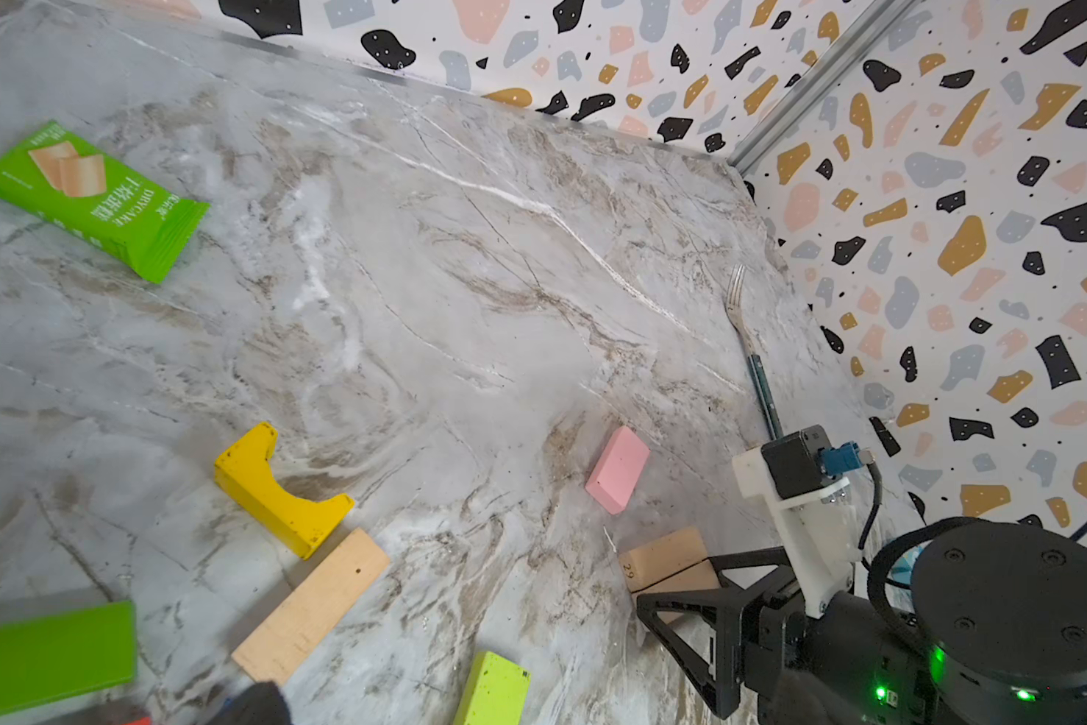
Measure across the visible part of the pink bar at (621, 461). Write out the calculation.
True size ≈ 6.2 cm
Endpoints: (601, 505), (635, 434)
Apparent size = √((635 − 601)² + (505 − 434)²) = 79 px
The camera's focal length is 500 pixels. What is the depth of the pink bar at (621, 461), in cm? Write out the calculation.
Depth = focal length × true size ÷ apparent size = 500 × 6.2 ÷ 79 = 39.2 cm
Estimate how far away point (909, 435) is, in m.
0.682
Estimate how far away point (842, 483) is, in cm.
26.8
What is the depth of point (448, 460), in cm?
31.6
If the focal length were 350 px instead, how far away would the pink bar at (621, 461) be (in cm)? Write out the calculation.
Depth = focal length × true size ÷ apparent size = 350 × 6.2 ÷ 79 = 27.5 cm
